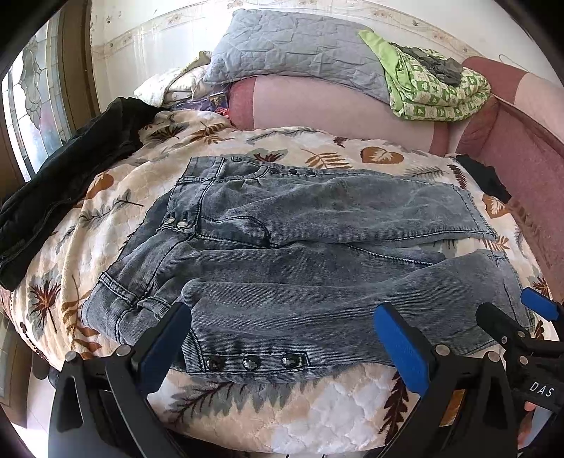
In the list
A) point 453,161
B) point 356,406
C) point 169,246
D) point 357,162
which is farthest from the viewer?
point 453,161

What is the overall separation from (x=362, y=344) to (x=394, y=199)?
284 millimetres

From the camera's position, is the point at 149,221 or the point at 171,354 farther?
the point at 149,221

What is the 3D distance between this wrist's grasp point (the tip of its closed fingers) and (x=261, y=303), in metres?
0.058

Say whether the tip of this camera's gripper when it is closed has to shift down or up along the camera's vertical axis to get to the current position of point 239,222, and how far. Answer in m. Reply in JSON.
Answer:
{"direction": "up", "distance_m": 0.058}

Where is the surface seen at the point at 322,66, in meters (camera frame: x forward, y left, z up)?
(0.481, -0.122, 0.524)

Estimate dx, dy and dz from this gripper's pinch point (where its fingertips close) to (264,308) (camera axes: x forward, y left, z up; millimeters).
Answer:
(49, 14, -22)

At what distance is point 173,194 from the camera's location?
30.6 centimetres

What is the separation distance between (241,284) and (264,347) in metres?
0.061

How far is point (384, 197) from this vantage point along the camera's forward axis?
349 mm

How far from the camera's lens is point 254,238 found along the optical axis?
0.245 meters

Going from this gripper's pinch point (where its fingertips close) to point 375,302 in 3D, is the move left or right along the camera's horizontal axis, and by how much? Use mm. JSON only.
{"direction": "right", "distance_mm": 81}

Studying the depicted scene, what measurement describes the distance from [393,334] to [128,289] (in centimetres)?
23.6

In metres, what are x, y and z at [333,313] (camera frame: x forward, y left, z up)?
(0.167, -0.043, -0.058)

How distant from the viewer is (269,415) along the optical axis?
0.472ft

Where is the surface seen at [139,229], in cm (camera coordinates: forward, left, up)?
(27.2, 21.0, 1.8)

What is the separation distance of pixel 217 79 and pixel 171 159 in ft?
1.225

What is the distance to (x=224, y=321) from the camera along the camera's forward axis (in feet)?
0.555

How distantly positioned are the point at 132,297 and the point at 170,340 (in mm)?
142

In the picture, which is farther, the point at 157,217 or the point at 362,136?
the point at 362,136

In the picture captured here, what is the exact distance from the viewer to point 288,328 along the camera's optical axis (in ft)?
0.549

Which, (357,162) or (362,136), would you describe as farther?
(362,136)

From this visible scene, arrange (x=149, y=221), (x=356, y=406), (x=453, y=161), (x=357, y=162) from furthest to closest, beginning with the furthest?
(x=453, y=161) > (x=357, y=162) > (x=149, y=221) > (x=356, y=406)

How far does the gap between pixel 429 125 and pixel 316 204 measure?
2.084 feet

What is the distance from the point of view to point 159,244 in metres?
0.229

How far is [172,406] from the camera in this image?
0.456ft

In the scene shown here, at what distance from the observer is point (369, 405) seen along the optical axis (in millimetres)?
145
